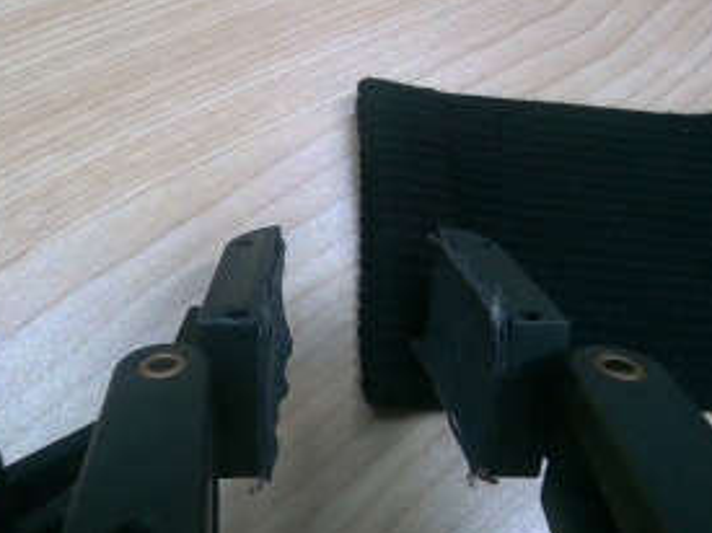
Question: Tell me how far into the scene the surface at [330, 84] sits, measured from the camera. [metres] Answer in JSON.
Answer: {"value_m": 0.140}

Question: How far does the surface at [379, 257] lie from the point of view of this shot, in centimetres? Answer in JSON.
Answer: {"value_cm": 11.2}

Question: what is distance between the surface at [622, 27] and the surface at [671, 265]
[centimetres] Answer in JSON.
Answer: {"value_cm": 7.6}

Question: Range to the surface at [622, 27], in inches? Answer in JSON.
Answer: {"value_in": 6.4}

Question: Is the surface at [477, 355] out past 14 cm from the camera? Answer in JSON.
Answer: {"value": false}

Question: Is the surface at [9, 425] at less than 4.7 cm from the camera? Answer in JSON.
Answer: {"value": false}

